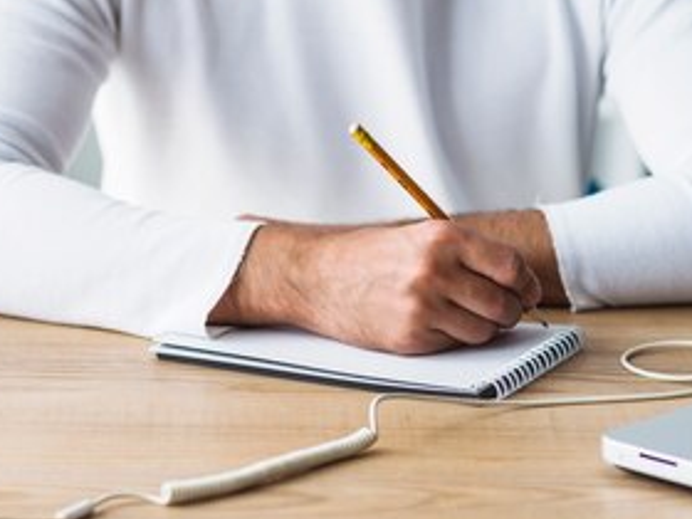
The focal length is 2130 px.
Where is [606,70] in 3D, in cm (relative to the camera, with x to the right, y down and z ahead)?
(24, -18, 201)

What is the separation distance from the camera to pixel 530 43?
6.51 ft

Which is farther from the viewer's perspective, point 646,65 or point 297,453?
point 646,65

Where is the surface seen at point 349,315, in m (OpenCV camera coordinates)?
(0.00, 0.04, 1.40)

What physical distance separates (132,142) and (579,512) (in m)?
0.96

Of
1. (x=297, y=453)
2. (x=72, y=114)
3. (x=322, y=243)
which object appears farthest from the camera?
(x=72, y=114)

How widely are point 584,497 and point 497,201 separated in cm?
91

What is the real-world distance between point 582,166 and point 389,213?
22 cm

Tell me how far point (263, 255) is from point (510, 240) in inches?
8.4

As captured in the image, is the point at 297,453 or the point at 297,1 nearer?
the point at 297,453

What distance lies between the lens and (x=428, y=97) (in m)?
1.97

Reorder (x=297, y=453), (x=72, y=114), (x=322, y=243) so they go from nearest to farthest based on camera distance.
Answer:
1. (x=297, y=453)
2. (x=322, y=243)
3. (x=72, y=114)

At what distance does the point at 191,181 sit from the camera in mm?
1973

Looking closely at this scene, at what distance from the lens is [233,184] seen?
1973 mm

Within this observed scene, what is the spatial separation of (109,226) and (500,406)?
0.36 m

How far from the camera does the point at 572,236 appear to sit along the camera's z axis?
157cm

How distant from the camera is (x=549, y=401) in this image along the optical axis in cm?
131

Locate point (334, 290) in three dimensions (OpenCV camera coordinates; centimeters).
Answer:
(-1, 2, 142)

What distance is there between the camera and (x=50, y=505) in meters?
1.11

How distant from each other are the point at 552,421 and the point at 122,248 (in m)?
0.37

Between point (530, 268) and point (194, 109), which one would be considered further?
point (194, 109)

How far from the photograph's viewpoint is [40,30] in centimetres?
178

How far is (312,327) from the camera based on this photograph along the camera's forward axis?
142cm
